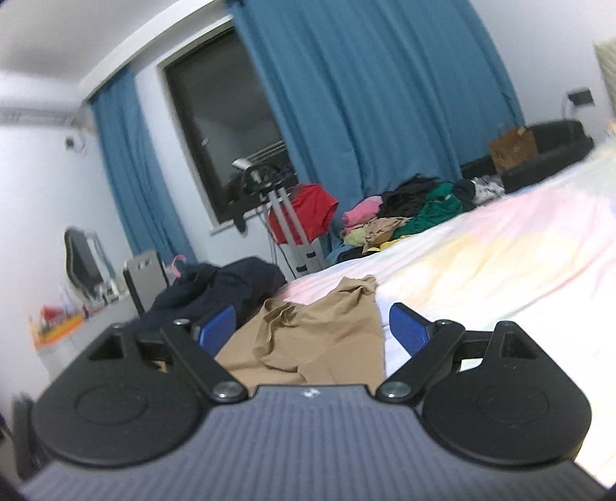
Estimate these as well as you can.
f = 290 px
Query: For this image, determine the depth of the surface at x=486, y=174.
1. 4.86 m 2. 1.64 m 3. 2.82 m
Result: 2
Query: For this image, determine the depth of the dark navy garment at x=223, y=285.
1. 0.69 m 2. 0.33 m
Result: 1
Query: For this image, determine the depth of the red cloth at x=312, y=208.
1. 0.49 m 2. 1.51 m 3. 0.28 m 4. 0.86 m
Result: 2
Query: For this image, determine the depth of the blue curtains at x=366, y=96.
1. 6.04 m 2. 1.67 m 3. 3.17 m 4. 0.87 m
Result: 2
